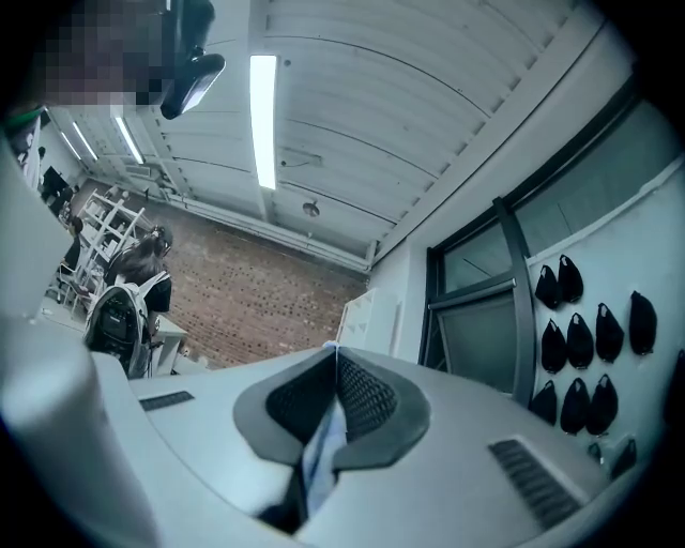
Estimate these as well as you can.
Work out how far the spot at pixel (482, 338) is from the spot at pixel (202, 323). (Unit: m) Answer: 3.30
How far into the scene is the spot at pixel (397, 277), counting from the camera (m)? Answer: 1.83
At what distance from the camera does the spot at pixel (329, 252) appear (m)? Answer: 2.44
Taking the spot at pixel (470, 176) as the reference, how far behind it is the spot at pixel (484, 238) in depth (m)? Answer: 0.23
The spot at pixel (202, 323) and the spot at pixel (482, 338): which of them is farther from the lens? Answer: spot at pixel (202, 323)
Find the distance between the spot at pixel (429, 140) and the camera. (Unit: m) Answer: 1.04
